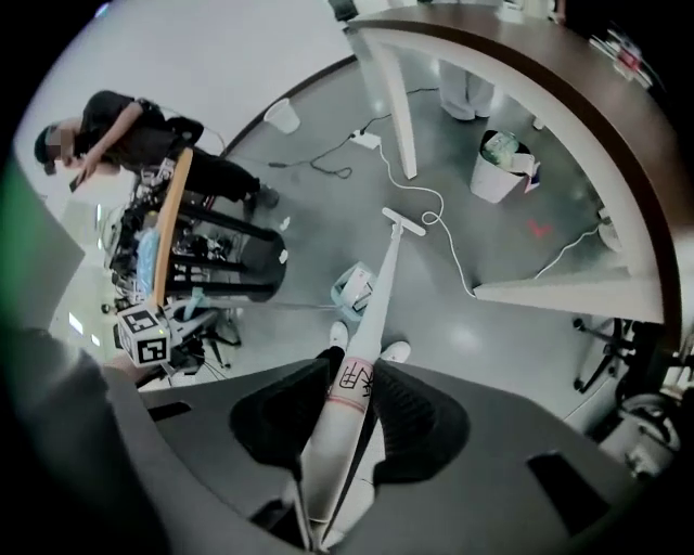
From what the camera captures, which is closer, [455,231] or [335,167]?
[455,231]

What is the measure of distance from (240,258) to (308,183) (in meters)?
0.89

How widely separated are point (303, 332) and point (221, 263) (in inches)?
30.92

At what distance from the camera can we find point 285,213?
1.15 metres

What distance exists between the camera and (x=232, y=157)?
1.71 metres

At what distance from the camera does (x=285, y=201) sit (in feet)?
3.82

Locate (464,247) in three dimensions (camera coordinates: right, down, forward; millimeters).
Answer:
(564, -150, 703)

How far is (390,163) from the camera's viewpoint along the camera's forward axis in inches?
34.39

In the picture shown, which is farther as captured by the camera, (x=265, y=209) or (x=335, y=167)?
(x=265, y=209)

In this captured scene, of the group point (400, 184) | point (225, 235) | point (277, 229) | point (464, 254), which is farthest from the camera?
point (225, 235)

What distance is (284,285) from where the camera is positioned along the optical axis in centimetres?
109.0

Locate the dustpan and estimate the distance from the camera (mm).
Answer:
(355, 291), 865 mm

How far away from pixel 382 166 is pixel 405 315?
0.90 metres

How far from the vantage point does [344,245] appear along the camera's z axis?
94.3cm

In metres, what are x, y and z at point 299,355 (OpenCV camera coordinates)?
(-0.331, 0.511, 1.004)

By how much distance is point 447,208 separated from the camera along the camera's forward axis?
2.441 ft

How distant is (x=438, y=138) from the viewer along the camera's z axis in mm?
768

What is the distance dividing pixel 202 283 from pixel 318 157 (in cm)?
117.4

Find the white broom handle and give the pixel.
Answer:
(352, 390)
